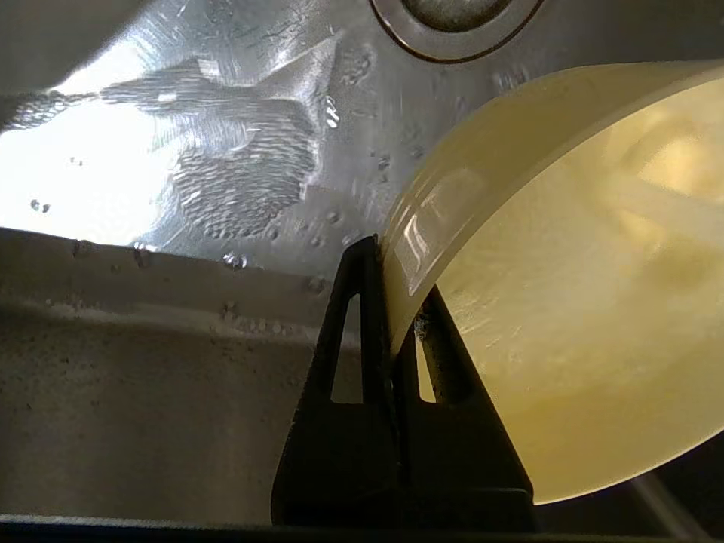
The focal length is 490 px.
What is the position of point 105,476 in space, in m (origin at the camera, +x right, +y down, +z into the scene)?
(-0.122, 0.098, 0.224)

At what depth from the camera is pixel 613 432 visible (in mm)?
159

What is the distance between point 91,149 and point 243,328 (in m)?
0.144

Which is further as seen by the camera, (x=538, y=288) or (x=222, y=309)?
(x=222, y=309)

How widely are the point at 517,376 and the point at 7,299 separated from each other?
28.1cm

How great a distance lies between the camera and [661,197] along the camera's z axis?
0.506 ft

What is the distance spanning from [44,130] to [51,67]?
0.105 feet

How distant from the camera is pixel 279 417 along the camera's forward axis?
0.287 meters

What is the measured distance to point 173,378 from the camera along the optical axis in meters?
0.282

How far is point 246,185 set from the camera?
0.296 meters

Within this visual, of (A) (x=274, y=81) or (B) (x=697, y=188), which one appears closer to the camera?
(B) (x=697, y=188)

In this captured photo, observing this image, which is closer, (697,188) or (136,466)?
(697,188)

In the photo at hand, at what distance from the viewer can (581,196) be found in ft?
0.519

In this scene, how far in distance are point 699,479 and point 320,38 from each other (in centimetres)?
39.8

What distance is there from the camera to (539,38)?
12.38 inches

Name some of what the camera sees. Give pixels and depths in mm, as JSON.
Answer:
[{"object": "sink floor", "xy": [164, 173], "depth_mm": 276}, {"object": "bowl", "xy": [601, 302], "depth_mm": 169}]

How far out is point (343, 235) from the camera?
33.3 cm

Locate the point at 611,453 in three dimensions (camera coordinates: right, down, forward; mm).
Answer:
(77, 57, 156)
